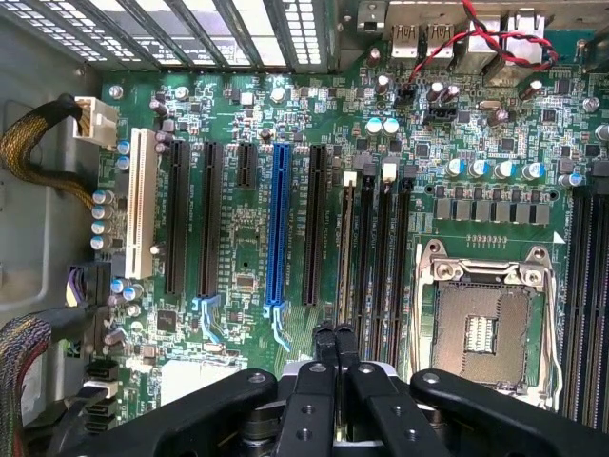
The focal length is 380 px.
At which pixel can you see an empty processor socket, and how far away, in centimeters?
(484, 329), 20.7 centimeters

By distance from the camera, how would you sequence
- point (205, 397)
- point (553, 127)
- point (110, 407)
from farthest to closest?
point (110, 407) → point (553, 127) → point (205, 397)

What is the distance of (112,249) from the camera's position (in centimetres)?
22.8

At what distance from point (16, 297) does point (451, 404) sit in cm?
20.4

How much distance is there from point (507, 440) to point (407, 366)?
0.429ft

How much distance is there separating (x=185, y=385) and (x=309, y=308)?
8.5 centimetres

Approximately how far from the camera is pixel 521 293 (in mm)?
204

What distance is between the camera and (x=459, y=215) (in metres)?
0.202

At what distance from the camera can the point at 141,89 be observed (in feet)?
0.738

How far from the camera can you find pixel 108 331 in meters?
0.229

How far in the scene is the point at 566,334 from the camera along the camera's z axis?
0.202 m

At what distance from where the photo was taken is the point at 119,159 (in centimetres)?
21.9

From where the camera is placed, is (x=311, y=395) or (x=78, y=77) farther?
(x=78, y=77)

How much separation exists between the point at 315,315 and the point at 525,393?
12.3cm

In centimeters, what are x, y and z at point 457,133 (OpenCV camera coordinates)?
(8.5, -5.5, 20.7)

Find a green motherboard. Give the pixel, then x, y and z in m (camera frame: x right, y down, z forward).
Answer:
[248,219], at (-0.032, -0.008, 0.221)

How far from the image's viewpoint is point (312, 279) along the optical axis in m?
0.210

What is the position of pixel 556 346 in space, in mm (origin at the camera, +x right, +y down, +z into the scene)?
(139, 62, 203)
